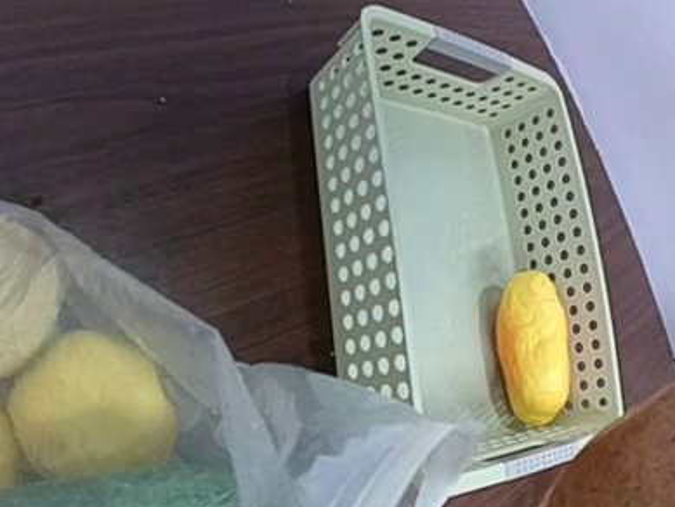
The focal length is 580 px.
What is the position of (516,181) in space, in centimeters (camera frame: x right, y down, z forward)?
(15.5, -6.2, 48.8)

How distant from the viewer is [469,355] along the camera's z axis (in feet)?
1.408

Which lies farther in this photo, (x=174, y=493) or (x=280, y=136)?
(x=280, y=136)

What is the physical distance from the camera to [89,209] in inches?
11.81

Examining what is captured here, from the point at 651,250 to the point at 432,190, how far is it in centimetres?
39.0

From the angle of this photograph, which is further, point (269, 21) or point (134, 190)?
point (269, 21)

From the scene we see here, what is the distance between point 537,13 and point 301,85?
45.3 cm

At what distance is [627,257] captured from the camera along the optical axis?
24.61 inches

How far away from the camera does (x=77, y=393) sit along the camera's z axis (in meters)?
0.208

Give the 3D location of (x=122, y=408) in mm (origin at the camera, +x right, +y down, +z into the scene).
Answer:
(-83, 61, 211)

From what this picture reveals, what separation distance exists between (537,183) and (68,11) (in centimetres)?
38.1

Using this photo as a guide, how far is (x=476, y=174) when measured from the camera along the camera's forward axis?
19.21 inches

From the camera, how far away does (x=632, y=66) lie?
0.622m

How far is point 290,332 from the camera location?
35.3cm

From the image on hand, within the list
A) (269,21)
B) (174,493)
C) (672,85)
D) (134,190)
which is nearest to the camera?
(174,493)

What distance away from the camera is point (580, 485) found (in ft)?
0.308

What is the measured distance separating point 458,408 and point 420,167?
18.7 cm

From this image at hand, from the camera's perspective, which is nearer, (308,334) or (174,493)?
(174,493)

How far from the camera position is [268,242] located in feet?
1.178

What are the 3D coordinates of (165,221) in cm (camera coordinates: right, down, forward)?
(-9.9, -1.8, 32.5)

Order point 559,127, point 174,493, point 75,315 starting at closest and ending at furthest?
point 174,493
point 75,315
point 559,127

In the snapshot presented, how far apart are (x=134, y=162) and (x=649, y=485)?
30.6 cm

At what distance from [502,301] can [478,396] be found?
7.5 centimetres
